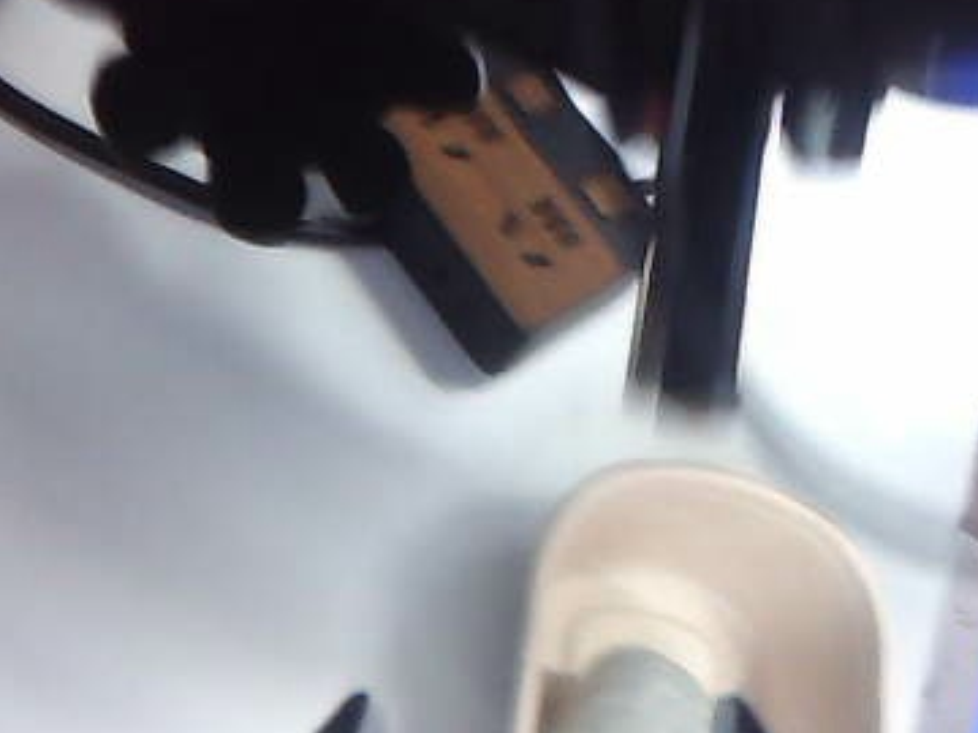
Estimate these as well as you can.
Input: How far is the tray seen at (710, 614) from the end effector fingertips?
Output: 30.7 cm, roughly.
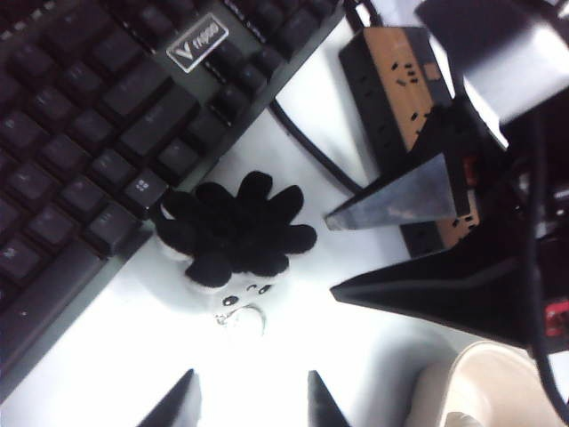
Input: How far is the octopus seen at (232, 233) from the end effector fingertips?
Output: 11.8 cm, roughly.
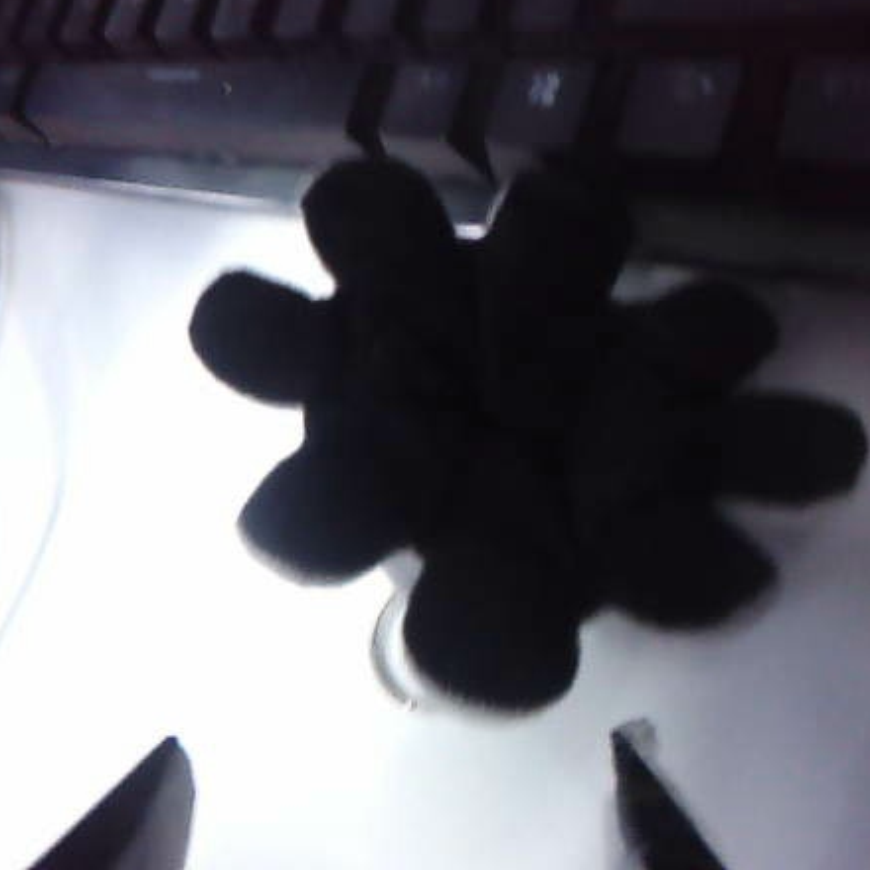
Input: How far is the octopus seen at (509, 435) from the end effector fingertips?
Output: 4.6 cm, roughly.
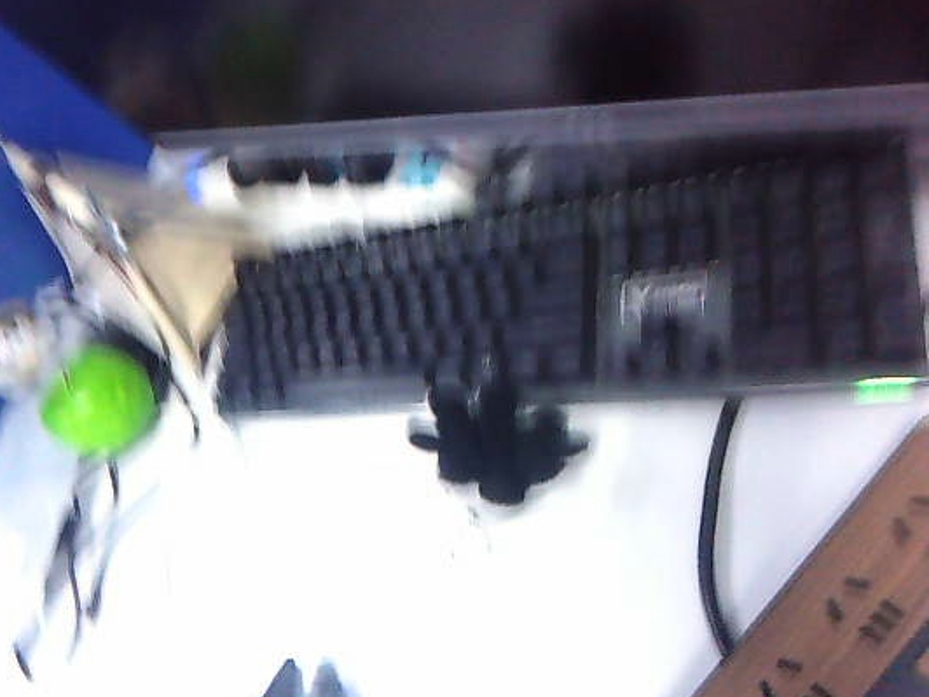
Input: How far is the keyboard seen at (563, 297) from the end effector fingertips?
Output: 35.7 cm, roughly.
